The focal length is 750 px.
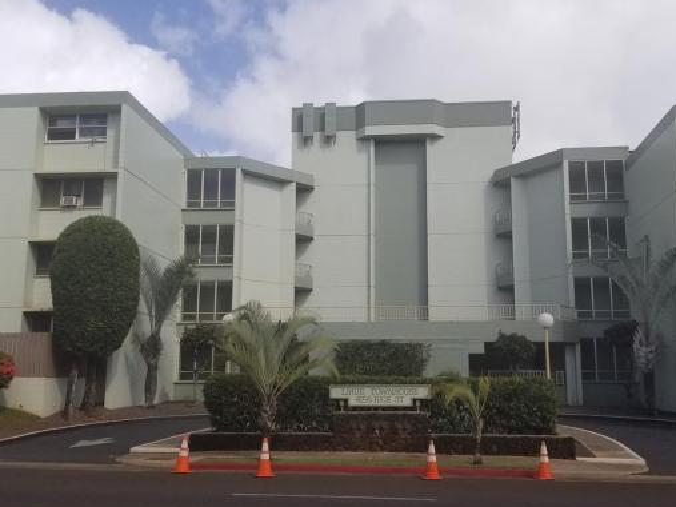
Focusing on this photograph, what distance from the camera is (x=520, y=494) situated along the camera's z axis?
12.3 meters

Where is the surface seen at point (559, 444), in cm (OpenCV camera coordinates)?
(520, 450, 1737)

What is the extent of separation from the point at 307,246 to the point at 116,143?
13401 millimetres

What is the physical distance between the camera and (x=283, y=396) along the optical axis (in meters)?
19.6

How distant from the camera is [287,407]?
64.1 feet

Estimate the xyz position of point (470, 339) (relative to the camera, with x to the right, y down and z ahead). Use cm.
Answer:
(595, 387, 3342)

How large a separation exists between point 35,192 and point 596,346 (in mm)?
26379

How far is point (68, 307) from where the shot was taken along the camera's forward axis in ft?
87.6

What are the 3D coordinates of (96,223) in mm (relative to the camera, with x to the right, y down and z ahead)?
(-8879, -1103, 27748)

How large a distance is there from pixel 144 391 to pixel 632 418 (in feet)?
66.3

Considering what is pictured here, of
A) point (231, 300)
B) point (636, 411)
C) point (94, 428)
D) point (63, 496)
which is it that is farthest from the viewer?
point (231, 300)

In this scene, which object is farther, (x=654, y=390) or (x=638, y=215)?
(x=638, y=215)

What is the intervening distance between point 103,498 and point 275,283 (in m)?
28.4

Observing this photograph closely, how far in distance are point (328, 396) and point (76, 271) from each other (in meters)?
12.2

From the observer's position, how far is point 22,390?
26273mm

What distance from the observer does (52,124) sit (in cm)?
3297

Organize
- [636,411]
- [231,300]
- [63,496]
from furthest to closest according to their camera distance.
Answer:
[231,300] → [636,411] → [63,496]

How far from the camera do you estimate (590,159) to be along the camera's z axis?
1440 inches

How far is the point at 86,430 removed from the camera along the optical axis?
25.1 m

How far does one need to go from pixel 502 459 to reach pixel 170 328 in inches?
885

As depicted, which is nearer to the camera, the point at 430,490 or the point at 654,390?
the point at 430,490

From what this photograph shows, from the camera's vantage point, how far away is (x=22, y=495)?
37.9 feet
